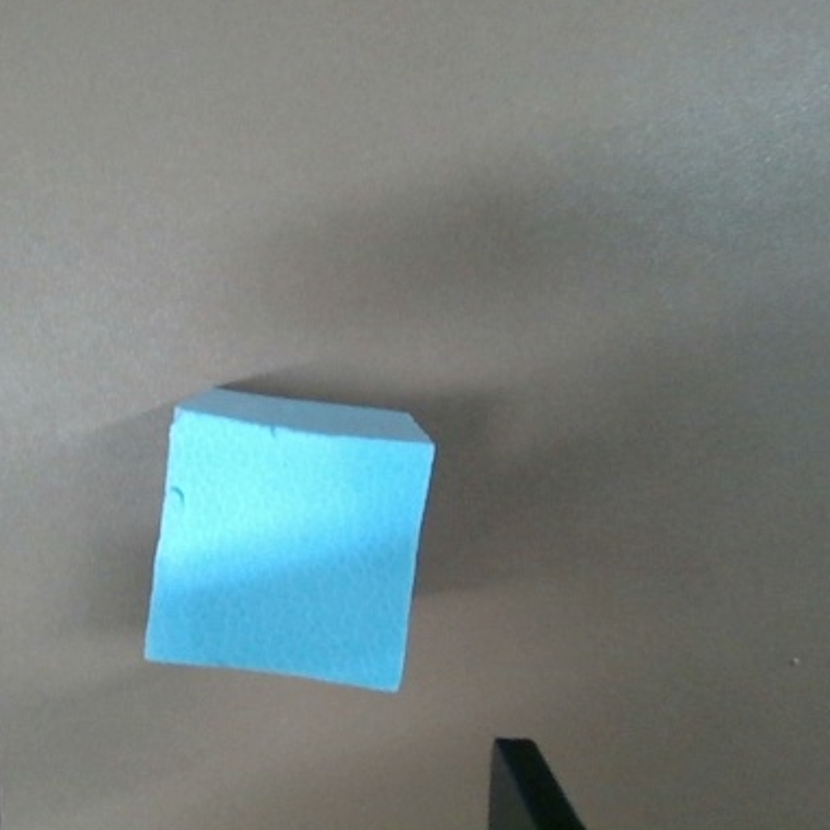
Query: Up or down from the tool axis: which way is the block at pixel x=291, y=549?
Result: You'd move up.
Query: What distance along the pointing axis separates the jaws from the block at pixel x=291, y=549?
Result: 2.1 cm ahead.
